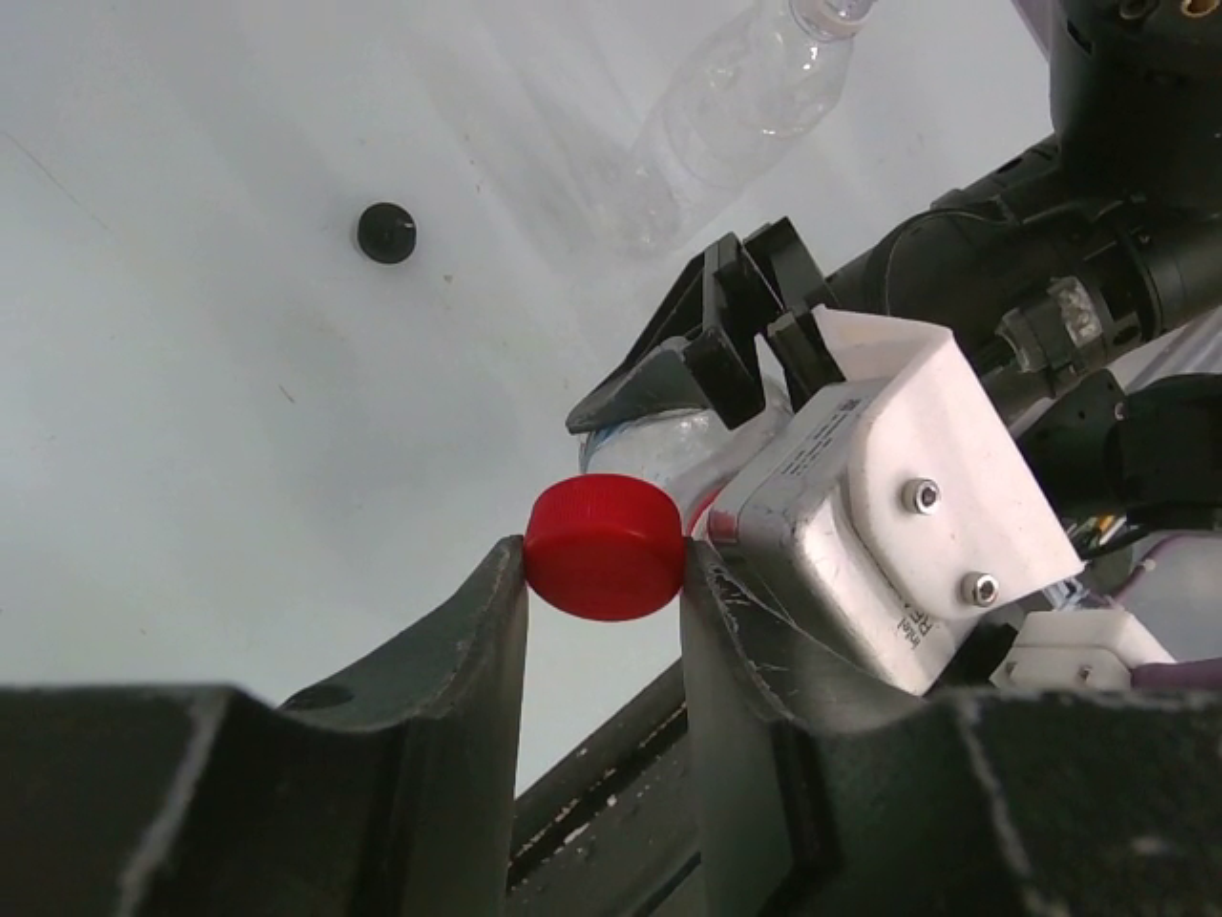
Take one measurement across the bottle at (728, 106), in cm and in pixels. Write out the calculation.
Actual size ≈ 5.9 cm
Edge pixels: (685, 63), (779, 157)
Size in pixels = √((779 - 685)² + (157 - 63)²) = 133 px
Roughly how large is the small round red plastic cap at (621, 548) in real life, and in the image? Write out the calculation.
Actual size ≈ 3.0 cm
Edge pixels: (526, 548), (684, 548)
Size in pixels = 684 - 526 = 158 px
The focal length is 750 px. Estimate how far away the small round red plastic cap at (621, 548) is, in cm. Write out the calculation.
Depth = focal length × actual size / size in pixels = 750 × 3.0 / 158 = 14.2 cm
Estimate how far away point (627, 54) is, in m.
0.464
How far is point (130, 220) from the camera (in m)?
0.358
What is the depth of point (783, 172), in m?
0.491
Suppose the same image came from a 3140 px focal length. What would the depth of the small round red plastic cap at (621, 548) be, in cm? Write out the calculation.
Depth = focal length × actual size / size in pixels = 3140 × 3.0 / 158 = 59.6 cm
